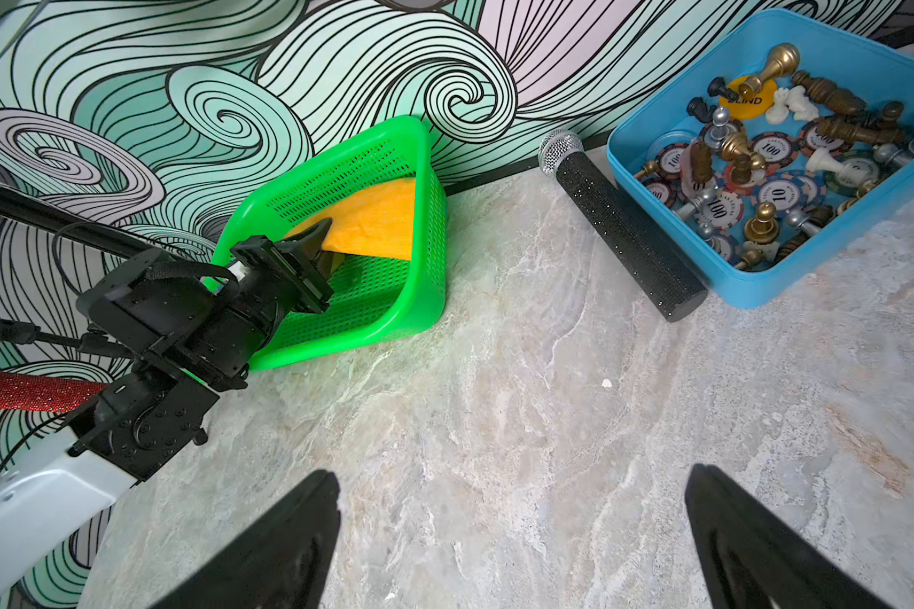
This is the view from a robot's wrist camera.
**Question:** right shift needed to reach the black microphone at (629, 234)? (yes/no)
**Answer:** Yes

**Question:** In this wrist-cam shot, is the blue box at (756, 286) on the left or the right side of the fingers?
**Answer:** Right

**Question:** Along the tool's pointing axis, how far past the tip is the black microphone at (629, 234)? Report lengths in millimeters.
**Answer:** 237 millimeters

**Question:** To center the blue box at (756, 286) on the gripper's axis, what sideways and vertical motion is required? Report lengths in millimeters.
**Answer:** Right: 176 millimeters / down: 25 millimeters

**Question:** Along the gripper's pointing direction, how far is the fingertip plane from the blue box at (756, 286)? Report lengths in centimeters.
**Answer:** 16.4 centimeters

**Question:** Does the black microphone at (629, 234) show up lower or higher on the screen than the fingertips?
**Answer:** Higher

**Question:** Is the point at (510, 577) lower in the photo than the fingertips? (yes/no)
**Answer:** Yes

